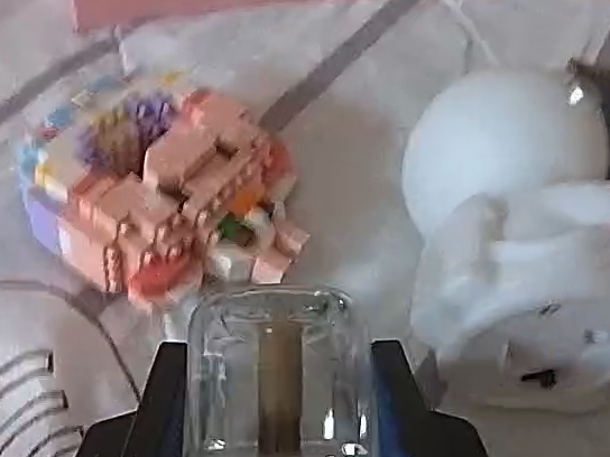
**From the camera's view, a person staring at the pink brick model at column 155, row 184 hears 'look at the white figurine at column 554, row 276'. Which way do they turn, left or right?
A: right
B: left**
A

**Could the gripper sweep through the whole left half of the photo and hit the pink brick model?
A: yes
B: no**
A

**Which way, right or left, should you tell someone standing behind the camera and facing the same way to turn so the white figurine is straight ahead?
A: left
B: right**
B

